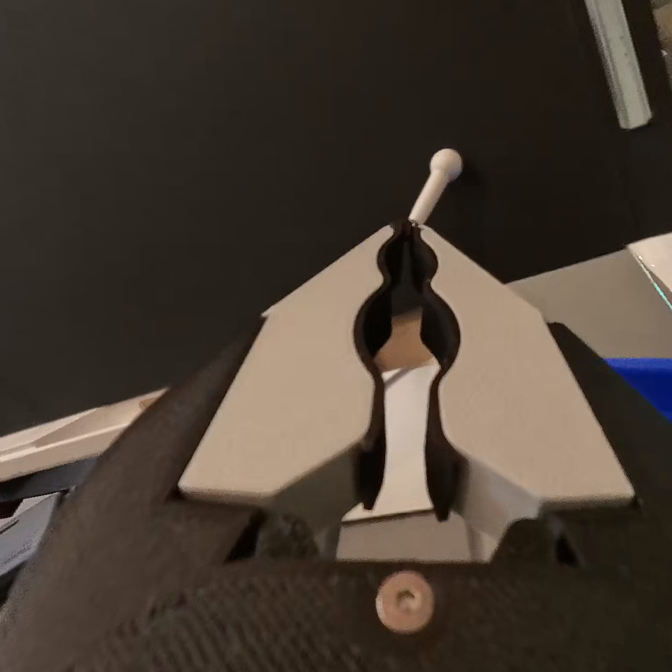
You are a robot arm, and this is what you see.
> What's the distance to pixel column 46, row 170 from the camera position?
20.2 centimetres.
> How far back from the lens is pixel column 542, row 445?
7.0 centimetres.
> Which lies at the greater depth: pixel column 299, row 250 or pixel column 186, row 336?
Pixel column 186, row 336.
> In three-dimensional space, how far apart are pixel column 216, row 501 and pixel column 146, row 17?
16.3 centimetres.
